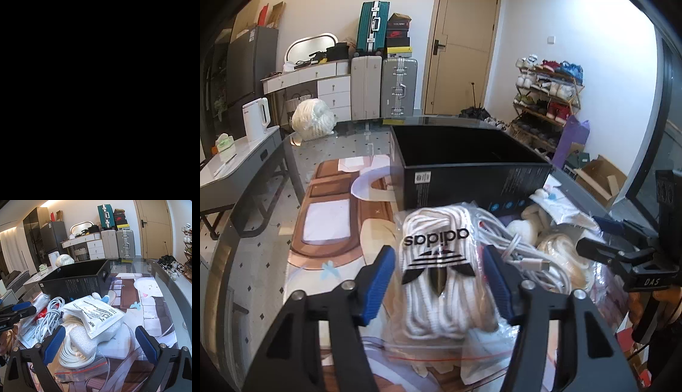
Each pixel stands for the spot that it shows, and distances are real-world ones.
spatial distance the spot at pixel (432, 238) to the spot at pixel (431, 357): 9 cm
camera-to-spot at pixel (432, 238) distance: 12 cm
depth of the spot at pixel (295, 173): 41 cm
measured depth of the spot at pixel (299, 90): 127 cm
